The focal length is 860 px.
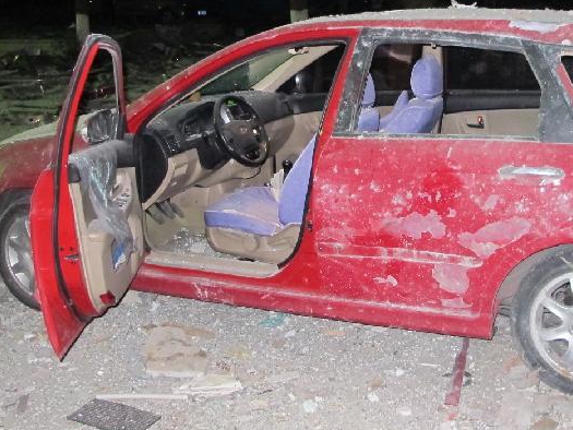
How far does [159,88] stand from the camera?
4681 mm

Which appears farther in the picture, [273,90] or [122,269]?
[273,90]

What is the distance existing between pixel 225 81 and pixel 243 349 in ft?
7.11

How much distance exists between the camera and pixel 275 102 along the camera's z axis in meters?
5.81

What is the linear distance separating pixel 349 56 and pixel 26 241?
2.24 meters

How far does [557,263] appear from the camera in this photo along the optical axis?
12.5ft

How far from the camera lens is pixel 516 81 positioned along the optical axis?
17.3 feet

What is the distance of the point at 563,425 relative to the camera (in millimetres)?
3758

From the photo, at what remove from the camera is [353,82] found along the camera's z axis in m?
4.09

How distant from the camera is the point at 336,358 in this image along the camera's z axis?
4.48m

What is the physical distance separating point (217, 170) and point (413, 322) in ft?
6.21

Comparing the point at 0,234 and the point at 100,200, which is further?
the point at 0,234

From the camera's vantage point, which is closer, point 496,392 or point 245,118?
point 496,392

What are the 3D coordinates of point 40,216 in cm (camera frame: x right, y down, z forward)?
(-109, 1, 388)

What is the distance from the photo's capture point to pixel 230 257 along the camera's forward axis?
5184 mm

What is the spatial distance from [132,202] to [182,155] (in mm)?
637

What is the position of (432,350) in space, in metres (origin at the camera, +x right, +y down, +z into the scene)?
(0.77, 0.71, 4.50)

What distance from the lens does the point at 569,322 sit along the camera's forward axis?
388 cm

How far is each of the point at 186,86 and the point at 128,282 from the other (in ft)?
3.48

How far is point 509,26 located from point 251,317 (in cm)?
222

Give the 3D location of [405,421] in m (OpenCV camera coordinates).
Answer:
(0.53, 0.92, 3.86)
